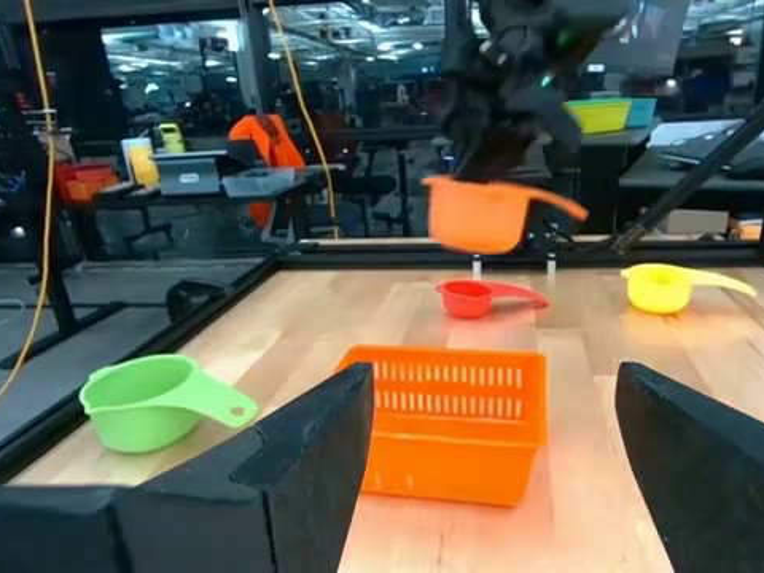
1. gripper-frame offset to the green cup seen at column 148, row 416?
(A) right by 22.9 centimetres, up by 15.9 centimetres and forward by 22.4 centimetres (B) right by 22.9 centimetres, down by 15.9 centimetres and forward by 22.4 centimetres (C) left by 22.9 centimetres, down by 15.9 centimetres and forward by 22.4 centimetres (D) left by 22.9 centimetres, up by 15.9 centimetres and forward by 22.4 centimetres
(C)
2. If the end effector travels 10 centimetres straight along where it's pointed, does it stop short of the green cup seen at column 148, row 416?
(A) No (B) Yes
(B)
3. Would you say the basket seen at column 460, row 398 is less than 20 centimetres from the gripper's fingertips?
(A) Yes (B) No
(B)
